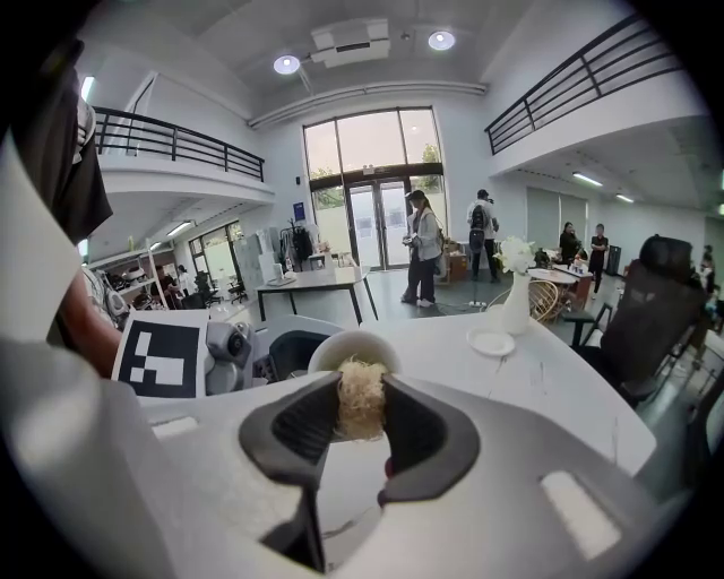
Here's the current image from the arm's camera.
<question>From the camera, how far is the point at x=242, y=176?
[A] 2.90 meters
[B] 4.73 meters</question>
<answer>A</answer>
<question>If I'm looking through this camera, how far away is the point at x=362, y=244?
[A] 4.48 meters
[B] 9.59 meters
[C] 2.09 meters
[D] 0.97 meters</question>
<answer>A</answer>
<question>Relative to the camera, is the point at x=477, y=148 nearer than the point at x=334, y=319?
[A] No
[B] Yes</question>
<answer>A</answer>
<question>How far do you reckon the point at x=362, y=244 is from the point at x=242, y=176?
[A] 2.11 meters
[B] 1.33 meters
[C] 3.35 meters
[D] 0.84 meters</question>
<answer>C</answer>
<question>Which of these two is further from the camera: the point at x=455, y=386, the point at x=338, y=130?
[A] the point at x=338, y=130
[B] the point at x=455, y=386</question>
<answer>A</answer>
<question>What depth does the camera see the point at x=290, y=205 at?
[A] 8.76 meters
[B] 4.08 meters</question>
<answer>B</answer>
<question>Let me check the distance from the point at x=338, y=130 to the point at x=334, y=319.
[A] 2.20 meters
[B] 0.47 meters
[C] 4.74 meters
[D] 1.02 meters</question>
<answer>C</answer>
